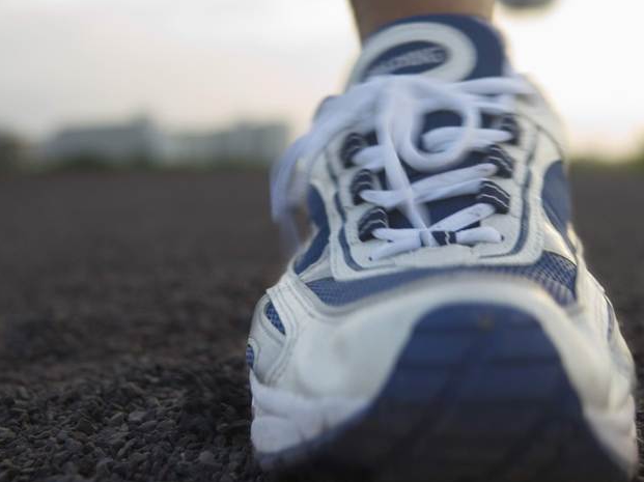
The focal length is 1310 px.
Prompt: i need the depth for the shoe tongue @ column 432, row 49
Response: around 47.4 centimetres

